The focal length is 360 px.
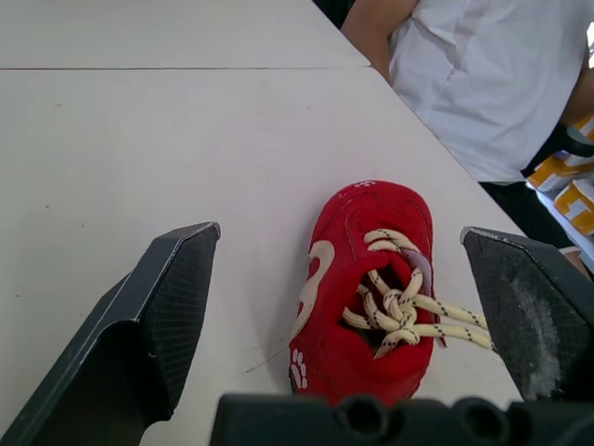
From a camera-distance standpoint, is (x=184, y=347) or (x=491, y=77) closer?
(x=184, y=347)

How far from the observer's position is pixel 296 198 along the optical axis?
0.243 meters

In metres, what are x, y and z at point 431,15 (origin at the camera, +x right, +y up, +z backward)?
(0.224, 0.346, -0.599)

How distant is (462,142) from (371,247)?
54.9 centimetres

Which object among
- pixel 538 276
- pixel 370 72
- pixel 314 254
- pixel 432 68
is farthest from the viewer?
pixel 432 68

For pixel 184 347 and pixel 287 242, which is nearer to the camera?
pixel 184 347

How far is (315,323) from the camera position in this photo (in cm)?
14.5

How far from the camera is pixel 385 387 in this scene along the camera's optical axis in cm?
12.6

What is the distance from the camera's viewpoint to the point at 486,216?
28.7 cm

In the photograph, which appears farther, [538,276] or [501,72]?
[501,72]

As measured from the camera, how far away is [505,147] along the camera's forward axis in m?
0.669

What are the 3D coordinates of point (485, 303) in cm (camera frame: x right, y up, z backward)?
(4.7, -2.0, -8.9)

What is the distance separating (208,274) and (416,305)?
8.9 cm

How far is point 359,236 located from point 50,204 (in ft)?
0.551

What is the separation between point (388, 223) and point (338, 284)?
57mm

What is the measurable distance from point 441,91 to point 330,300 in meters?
0.577

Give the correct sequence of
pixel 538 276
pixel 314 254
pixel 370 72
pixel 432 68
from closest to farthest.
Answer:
pixel 538 276 → pixel 314 254 → pixel 370 72 → pixel 432 68

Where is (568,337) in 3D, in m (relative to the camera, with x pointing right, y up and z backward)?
(0.047, -0.020, -0.062)

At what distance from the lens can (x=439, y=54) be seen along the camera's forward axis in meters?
0.600

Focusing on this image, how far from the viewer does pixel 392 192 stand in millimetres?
216

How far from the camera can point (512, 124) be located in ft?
2.165

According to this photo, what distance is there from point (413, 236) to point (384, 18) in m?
0.592

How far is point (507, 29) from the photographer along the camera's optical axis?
62.1cm
